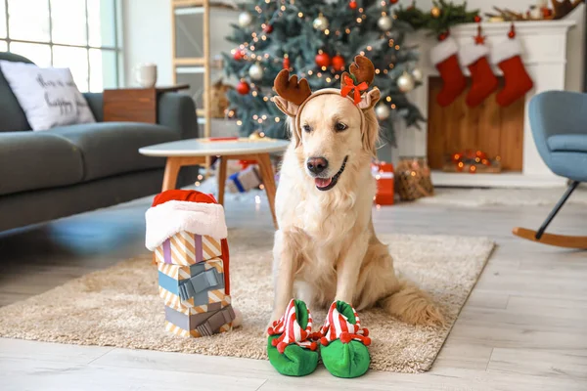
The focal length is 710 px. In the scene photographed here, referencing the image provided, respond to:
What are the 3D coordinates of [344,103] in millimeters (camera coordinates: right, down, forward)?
(126, -227, 1729)

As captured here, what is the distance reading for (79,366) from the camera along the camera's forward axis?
64.8 inches

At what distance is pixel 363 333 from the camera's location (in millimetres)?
1668

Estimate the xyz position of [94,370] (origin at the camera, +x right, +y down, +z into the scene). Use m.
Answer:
(-0.46, 0.40, 1.62)

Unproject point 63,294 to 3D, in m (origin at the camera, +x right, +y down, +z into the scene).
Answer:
(-0.73, 0.31, 2.22)

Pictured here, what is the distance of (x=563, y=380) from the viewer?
154cm

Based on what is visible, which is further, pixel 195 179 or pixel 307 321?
pixel 195 179

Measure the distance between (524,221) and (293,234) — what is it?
211cm

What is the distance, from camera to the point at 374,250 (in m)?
2.02

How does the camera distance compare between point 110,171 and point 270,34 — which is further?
point 270,34

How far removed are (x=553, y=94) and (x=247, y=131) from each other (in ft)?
7.65

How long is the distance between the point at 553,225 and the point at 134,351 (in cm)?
236

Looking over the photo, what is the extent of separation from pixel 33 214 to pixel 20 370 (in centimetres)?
104

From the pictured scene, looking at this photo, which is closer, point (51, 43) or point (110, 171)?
point (110, 171)

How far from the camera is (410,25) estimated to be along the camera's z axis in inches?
196

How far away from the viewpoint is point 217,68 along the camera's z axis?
5.71 metres

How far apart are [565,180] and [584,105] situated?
77.7 inches

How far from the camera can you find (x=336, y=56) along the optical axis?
4559mm

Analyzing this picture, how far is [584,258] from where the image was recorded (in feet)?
9.11

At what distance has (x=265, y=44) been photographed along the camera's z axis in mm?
4867

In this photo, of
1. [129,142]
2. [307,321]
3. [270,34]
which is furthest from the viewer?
[270,34]

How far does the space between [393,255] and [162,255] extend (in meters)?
1.23

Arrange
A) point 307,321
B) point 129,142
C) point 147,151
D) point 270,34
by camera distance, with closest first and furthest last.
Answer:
point 307,321 → point 147,151 → point 129,142 → point 270,34
